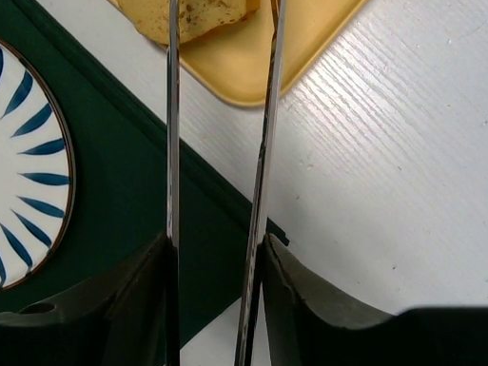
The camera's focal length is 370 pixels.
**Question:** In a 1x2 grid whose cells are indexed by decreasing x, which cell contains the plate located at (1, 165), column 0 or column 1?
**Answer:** column 1

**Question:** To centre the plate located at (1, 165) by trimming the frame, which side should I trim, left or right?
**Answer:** right

